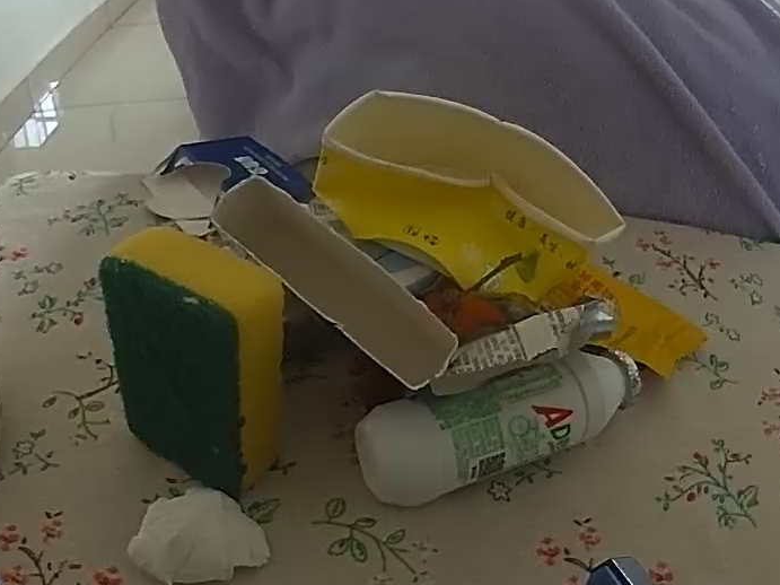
Which side of the frame, left or right, would you cut away to lose the white bottle at (493, 427) while keeping the green-and-yellow sponge? right
If the green-and-yellow sponge is tapped gently on its right side as the camera sees it, so it shifts a bit, are the white bottle at (493, 427) and the green-and-yellow sponge further apart or closer together afterwards? further apart
